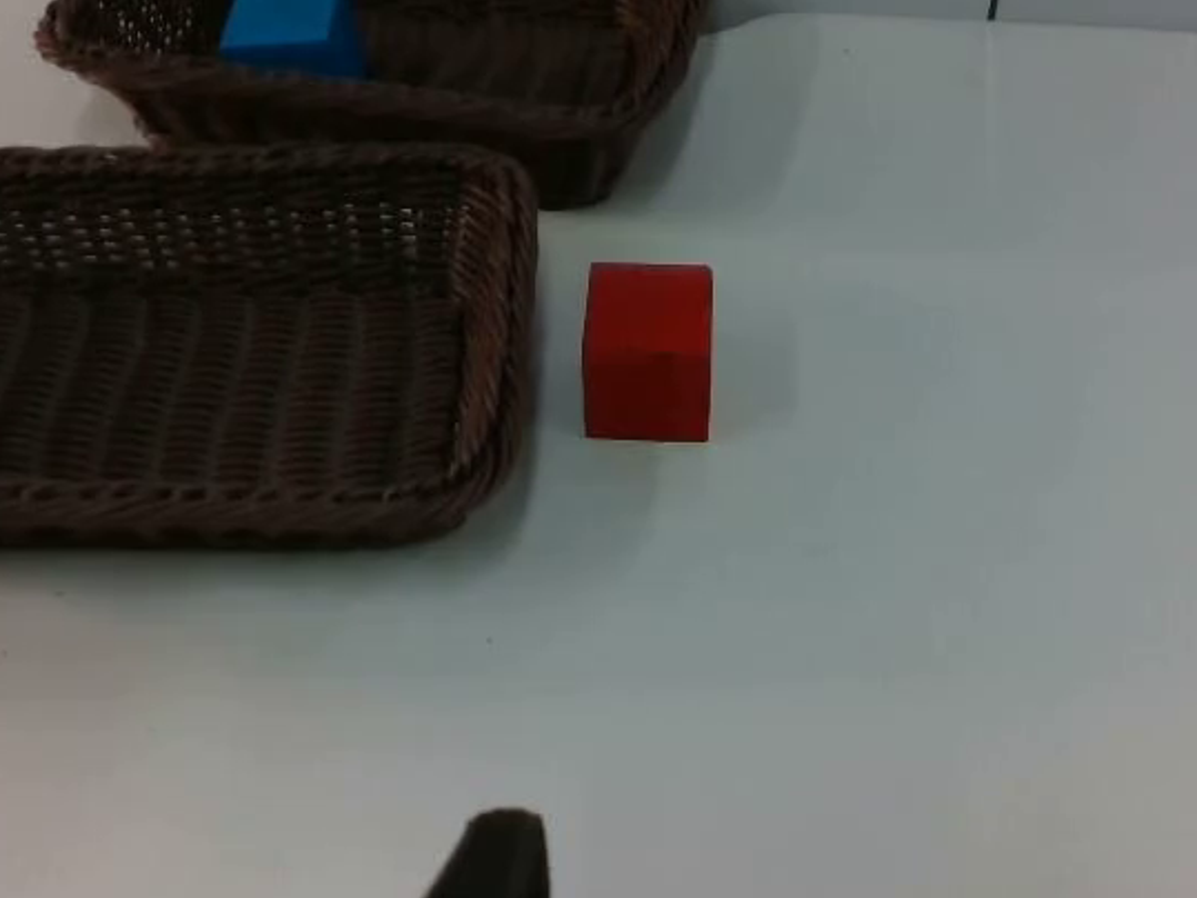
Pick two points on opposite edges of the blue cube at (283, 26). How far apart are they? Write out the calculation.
True size ~ 5.9 cm
Endpoints: (225, 26), (358, 26)
Size in pixels = 358 - 225 = 133 px
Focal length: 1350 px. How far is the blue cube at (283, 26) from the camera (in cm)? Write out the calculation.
Distance from the camera = focal length * true size / size in pixels = 1350 * 5.9 / 133 = 59.9 cm
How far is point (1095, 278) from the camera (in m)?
0.579
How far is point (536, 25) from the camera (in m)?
0.699
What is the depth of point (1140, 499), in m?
0.499
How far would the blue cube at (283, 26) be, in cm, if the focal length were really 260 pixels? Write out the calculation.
Distance from the camera = focal length * true size / size in pixels = 260 * 5.9 / 133 = 11.5 cm
